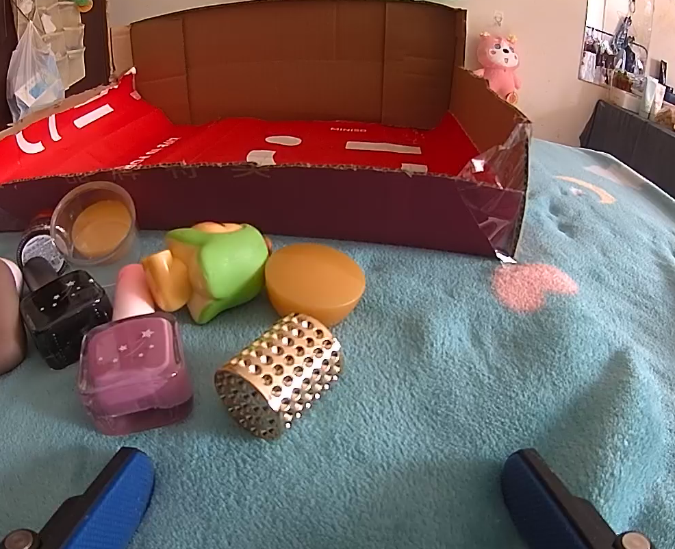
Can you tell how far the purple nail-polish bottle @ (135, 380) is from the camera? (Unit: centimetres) 10.5
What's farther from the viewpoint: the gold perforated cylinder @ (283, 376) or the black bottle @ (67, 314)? black bottle
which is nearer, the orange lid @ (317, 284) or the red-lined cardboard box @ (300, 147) orange lid
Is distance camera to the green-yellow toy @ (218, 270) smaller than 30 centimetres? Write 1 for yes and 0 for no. 1
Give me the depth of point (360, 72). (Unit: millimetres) 368
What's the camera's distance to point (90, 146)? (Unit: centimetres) 31.9
